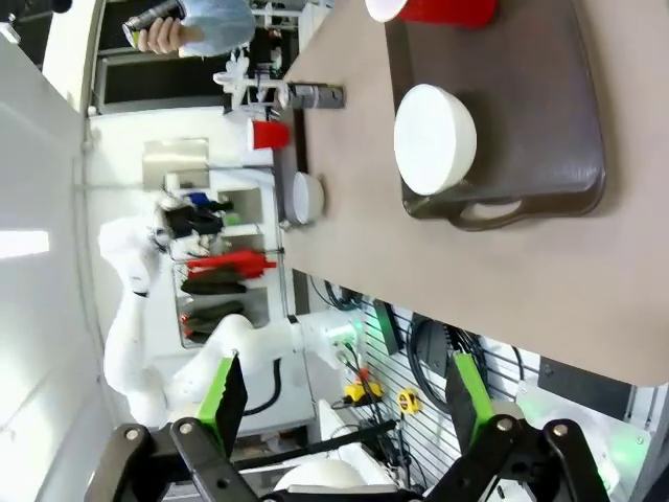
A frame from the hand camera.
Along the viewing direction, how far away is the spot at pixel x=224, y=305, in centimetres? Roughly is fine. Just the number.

421

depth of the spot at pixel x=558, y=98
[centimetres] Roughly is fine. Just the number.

27

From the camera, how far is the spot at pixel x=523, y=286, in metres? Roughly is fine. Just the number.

0.34

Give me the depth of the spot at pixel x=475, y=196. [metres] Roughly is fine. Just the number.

0.39

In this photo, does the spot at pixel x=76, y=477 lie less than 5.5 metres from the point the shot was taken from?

Yep.

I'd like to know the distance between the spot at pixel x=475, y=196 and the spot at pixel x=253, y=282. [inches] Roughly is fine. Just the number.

167

